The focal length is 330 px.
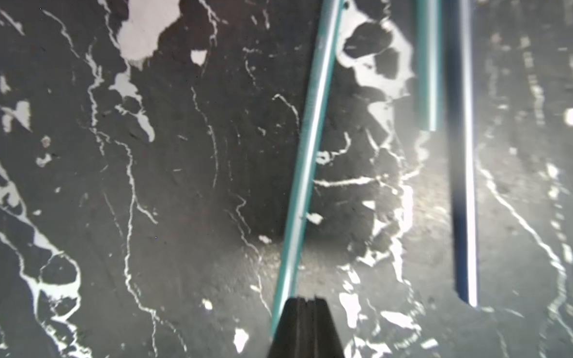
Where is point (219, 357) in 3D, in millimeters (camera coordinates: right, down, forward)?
(-28, 70, 154)

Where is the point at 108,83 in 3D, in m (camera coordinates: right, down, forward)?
(-0.067, -0.034, 0.124)

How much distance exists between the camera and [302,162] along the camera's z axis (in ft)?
0.406

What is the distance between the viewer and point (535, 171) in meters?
0.115

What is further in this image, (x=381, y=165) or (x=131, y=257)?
(x=131, y=257)

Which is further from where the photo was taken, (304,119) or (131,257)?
(131,257)

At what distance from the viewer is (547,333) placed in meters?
0.133

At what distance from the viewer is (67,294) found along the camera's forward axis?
0.153 meters

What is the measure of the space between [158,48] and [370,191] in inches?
3.69

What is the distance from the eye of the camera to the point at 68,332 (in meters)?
0.159

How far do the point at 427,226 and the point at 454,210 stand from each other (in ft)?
0.038

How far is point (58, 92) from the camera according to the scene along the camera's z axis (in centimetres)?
12.7

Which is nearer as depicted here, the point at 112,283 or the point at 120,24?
the point at 120,24

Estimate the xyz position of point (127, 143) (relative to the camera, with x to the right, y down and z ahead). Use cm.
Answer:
(-6.1, -1.4, 13.0)

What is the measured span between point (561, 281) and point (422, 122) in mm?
82

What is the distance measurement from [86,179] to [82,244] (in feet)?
0.088

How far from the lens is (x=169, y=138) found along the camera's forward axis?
128 millimetres

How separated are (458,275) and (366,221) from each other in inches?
1.65

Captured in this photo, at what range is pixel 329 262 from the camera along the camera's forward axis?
135 millimetres

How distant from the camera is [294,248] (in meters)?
0.135

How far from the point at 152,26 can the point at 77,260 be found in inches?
3.82
